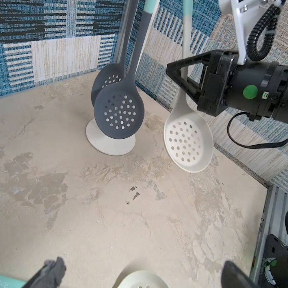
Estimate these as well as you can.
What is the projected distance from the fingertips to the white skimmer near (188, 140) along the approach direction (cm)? The white skimmer near (188, 140): 23.5 cm.
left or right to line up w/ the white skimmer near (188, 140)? Right, as far as I can tell.
